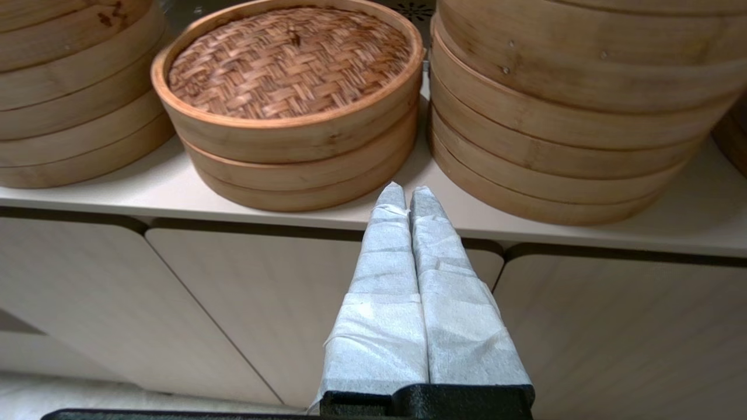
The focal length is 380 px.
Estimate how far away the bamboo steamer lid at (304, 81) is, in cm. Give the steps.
Physical span: about 25.6 cm
Edge pixels: (153, 81), (419, 81)
Span in the image = 419 - 153 = 266 px
Depth = focal length * physical span / span in the image = 380 * 25.6 / 266 = 36.6 cm
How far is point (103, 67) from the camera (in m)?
0.380
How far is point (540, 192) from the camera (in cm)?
34.9
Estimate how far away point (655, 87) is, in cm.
25.4
